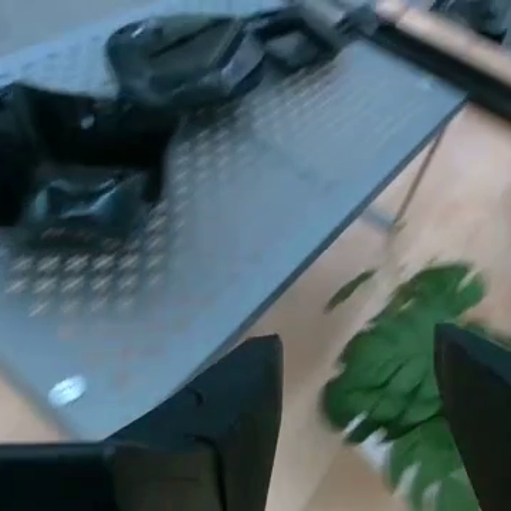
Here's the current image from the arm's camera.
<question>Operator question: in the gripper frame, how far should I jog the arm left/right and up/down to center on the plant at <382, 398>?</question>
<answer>It's 2.4 centimetres to the right and 8.6 centimetres down.</answer>
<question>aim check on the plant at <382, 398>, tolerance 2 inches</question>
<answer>nope</answer>
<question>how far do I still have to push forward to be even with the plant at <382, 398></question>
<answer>It's 9.3 centimetres.</answer>
